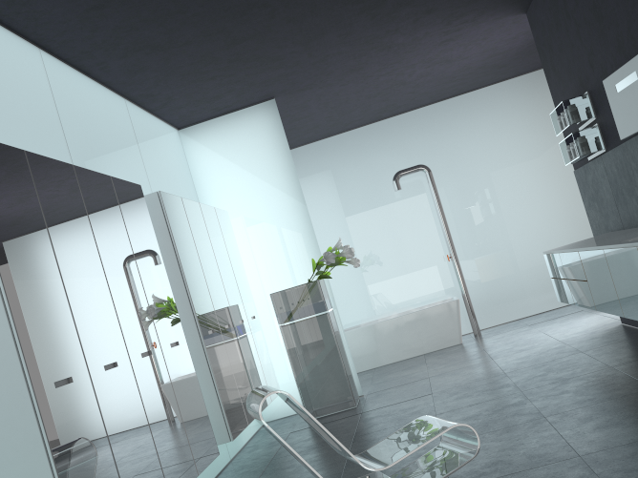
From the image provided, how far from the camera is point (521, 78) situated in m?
13.9

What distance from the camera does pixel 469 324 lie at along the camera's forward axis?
13.8 metres

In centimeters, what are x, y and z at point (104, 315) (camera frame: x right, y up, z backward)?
(-129, -46, -505)

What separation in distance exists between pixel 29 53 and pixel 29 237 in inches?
97.0

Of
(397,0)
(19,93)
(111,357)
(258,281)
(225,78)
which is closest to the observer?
(111,357)

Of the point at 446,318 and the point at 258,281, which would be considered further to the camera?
the point at 446,318

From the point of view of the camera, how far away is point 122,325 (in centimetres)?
530

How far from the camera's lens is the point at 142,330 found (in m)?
5.65

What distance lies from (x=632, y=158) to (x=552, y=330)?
4.06 meters

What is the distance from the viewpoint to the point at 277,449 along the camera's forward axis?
8.15 m

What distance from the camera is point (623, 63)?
23.4 feet

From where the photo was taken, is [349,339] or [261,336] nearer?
[261,336]

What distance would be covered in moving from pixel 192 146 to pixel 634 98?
17.9 ft

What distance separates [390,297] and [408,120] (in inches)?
115

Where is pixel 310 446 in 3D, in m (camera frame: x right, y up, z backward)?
(-0.08, -1.93, -7.79)

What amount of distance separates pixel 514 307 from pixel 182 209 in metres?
7.56

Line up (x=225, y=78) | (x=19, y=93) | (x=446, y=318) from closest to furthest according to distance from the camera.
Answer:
(x=19, y=93), (x=225, y=78), (x=446, y=318)

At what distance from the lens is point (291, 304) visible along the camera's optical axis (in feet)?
31.1

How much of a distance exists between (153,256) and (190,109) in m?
3.71

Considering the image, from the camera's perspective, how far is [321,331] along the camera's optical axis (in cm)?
944

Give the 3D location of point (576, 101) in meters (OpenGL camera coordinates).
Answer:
(2.52, 1.34, -8.44)

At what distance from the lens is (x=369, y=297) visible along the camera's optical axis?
14020 mm

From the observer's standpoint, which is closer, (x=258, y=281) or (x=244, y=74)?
(x=244, y=74)
